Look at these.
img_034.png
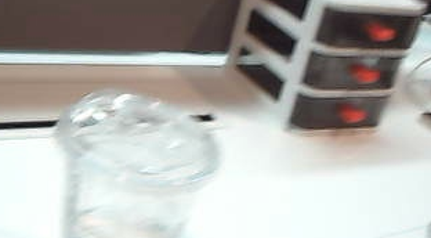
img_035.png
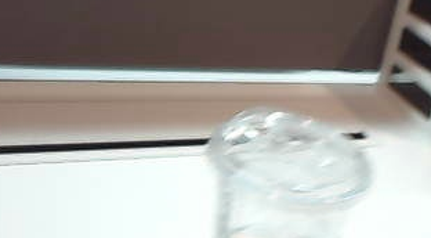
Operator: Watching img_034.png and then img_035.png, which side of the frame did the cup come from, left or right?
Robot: Left
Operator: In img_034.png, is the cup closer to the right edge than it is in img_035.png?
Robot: No
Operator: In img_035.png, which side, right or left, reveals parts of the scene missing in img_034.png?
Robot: Left
